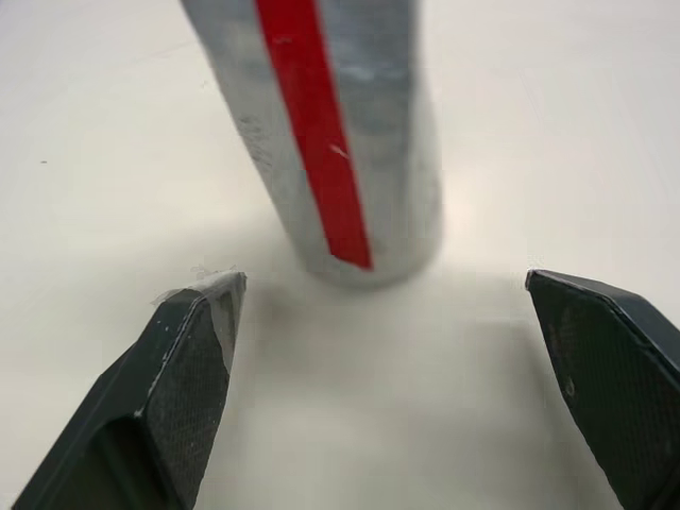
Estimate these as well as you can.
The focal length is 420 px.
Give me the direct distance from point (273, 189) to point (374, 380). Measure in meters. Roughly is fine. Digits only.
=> 0.05
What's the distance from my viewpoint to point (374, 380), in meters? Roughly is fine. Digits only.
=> 0.10
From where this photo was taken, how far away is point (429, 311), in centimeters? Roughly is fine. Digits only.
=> 11
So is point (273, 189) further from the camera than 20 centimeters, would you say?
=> No
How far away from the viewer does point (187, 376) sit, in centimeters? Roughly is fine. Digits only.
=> 7
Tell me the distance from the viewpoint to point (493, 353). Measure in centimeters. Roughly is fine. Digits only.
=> 10
